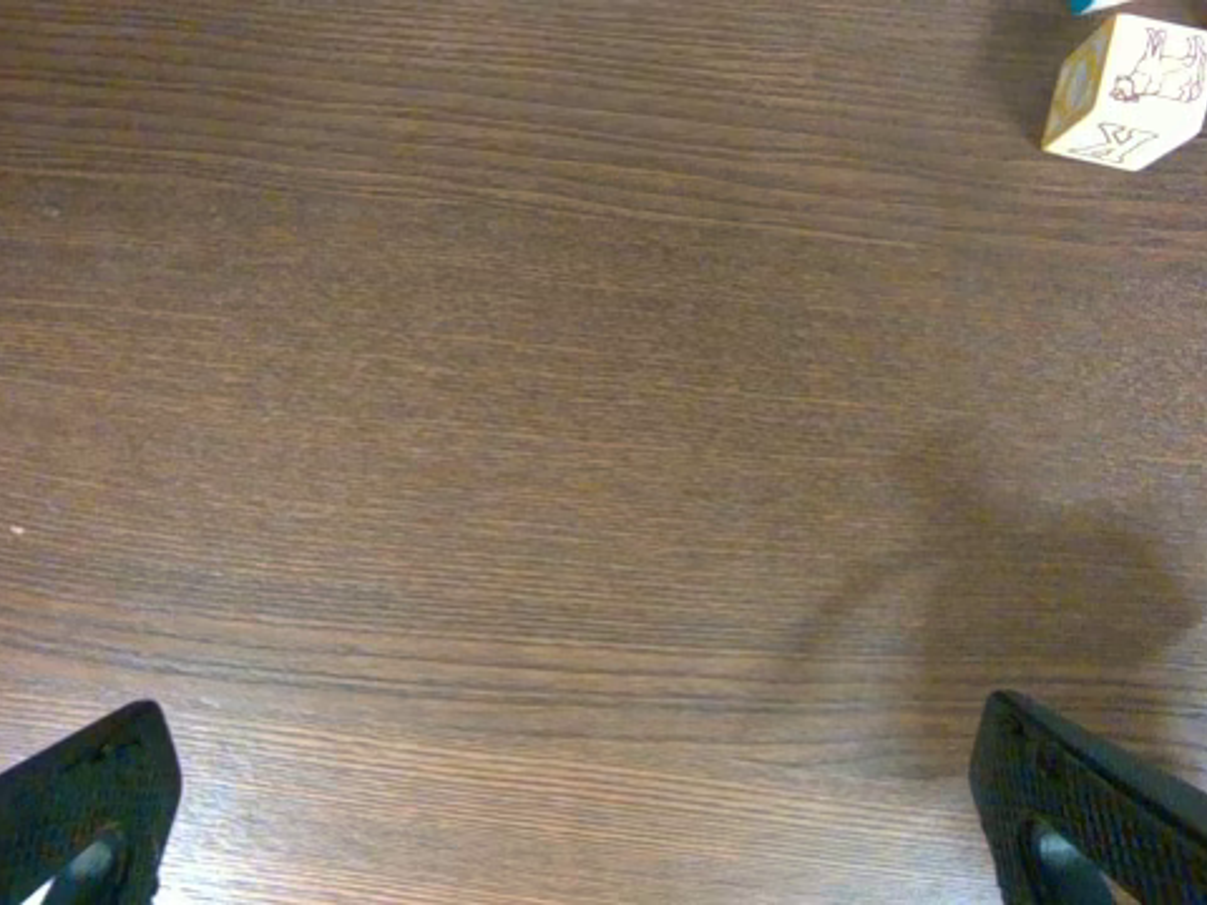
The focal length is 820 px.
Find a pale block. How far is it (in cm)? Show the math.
Pixel: (1127, 111)
Edges: (1060, 75), (1205, 110)
Span in the image = √((1205 - 1060)² + (110 - 75)²) = 149 px
True span ≈ 4.1 cm
Depth = focal length · true span / span in the image = 820 · 4.1 / 149 = 22.6 cm
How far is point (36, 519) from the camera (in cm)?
27.1
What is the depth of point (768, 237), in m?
0.27
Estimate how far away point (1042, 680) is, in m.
0.26
